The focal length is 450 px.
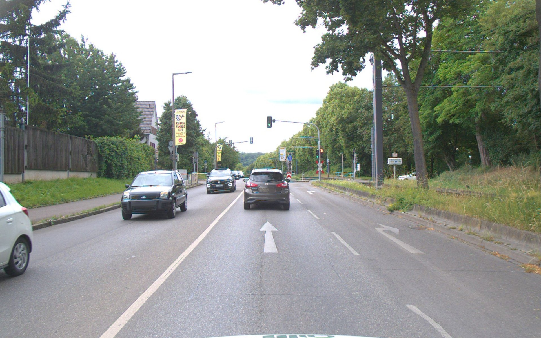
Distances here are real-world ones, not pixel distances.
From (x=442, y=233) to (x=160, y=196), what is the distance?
878 cm

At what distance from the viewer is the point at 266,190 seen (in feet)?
54.3

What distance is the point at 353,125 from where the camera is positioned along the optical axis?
69358mm

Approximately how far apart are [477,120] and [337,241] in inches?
1166

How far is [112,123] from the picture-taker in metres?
39.5

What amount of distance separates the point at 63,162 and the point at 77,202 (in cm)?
592

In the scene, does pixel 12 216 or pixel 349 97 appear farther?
pixel 349 97

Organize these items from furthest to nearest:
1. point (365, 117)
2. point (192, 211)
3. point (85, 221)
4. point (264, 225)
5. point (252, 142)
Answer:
point (252, 142)
point (365, 117)
point (192, 211)
point (85, 221)
point (264, 225)

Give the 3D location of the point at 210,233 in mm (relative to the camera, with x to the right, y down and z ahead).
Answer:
(-1514, 1512, 10681)

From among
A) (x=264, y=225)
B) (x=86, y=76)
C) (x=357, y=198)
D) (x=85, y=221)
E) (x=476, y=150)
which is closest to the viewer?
(x=264, y=225)

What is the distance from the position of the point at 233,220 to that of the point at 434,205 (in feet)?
20.4

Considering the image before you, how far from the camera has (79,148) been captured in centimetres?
2814

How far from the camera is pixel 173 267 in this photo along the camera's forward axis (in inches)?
278

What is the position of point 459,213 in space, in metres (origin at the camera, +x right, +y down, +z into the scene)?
(4.90, 1.18, 12.10)

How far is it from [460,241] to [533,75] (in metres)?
20.5

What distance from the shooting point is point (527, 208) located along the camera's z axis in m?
8.99

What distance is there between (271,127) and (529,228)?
1402 inches

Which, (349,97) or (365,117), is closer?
(365,117)

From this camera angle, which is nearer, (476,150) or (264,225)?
(264,225)

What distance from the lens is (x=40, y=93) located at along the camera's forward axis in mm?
25621

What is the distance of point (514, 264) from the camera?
7433 mm

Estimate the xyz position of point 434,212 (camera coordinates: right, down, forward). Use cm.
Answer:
(481, 134, 1376)

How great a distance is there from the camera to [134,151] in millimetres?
36850
